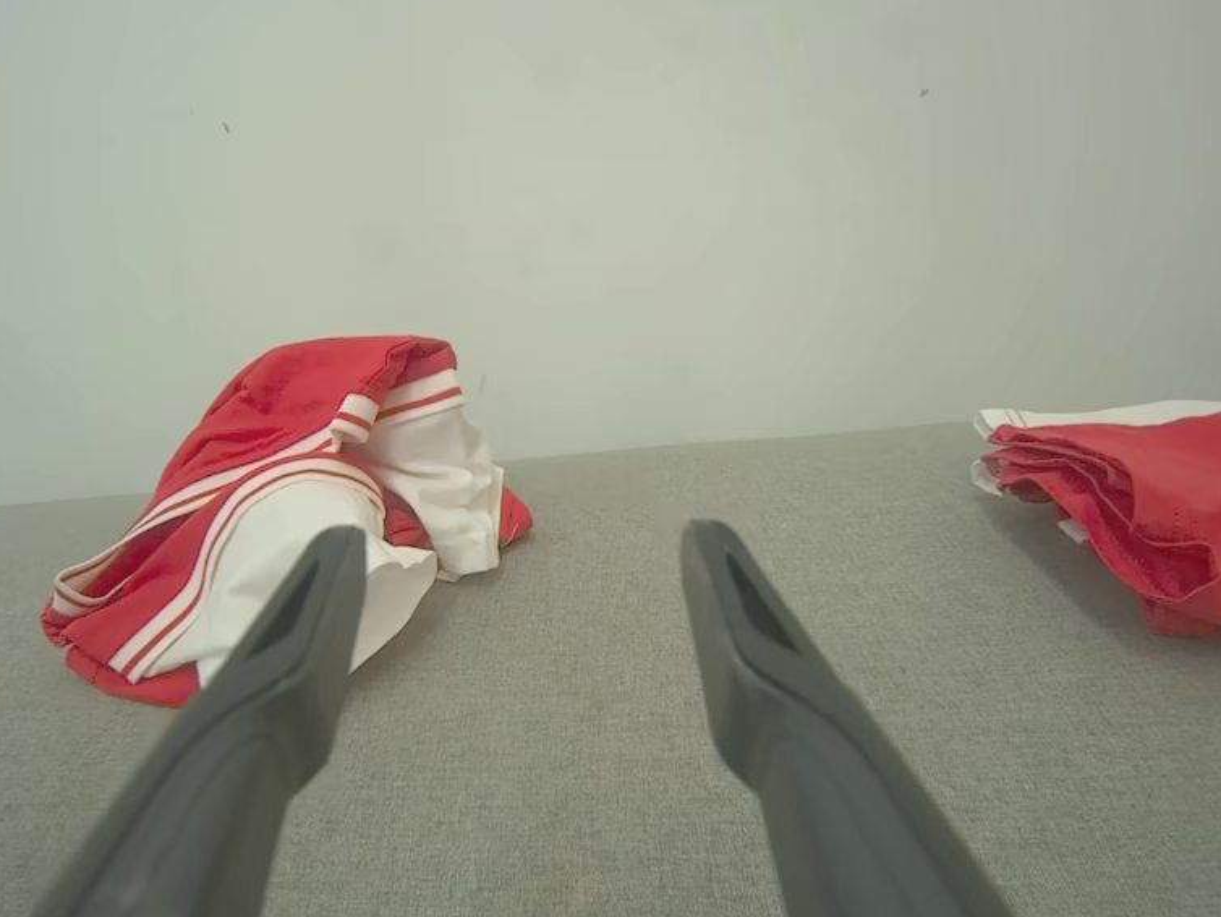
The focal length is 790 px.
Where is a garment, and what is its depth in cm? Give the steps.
Location: (331, 443)
Endpoints: (79, 675), (463, 401)
Size in pixels = √((463 − 79)² + (675 − 401)²) = 472 px
Physical size ≈ 19.5 cm
Depth = focal length × physical size ÷ size in pixels = 790 × 19.5 ÷ 472 = 32.6 cm
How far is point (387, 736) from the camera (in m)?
0.28
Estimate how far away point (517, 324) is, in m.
0.69
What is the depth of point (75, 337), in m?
0.74
